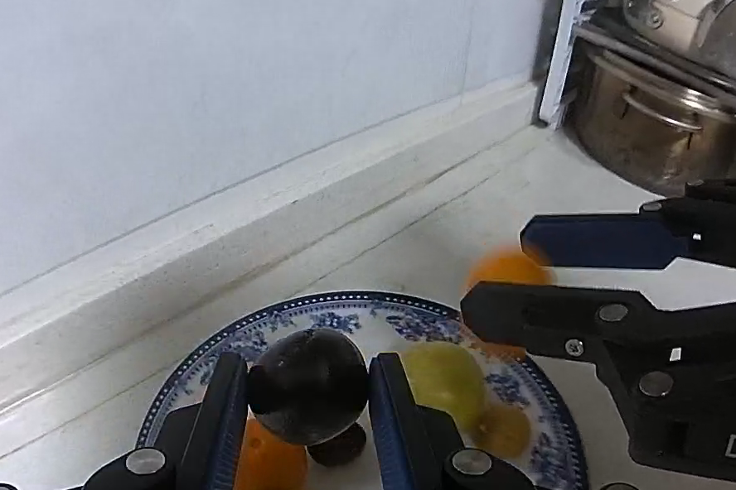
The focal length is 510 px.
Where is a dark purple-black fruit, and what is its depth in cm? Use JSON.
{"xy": [311, 383], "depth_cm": 10.8}
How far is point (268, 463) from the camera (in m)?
0.197
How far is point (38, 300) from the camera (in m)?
0.242
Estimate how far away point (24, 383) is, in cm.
24.3
